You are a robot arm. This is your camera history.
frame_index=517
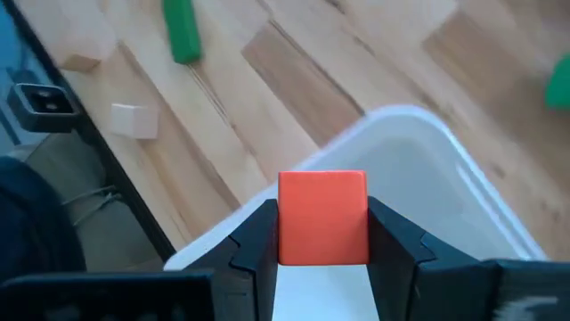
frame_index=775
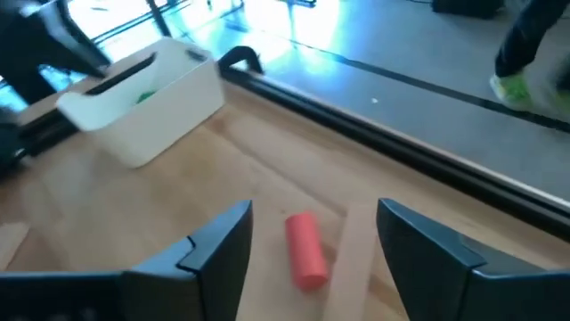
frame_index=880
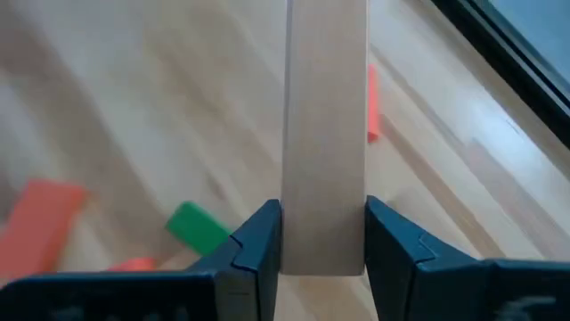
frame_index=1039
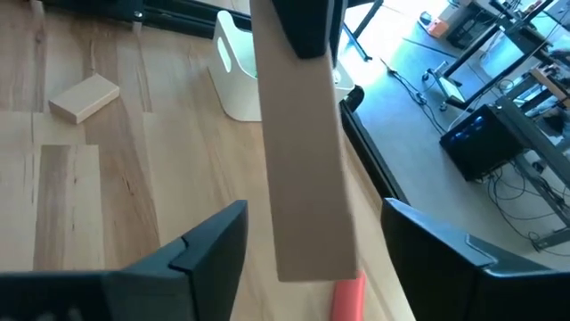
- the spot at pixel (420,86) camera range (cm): 326.0
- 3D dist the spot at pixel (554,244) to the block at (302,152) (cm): 317.1
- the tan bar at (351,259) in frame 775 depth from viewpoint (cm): 27.3
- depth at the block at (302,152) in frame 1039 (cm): 10.7
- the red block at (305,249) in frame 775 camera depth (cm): 25.6
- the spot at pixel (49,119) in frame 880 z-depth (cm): 21.7
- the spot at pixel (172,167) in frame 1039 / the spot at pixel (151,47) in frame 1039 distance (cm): 20.3
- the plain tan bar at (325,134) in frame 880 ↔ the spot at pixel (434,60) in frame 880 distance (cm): 23.5
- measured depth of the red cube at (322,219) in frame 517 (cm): 9.4
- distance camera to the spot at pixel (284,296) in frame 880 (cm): 20.7
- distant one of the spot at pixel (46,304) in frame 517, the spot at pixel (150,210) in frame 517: spot at pixel (150,210) in frame 517
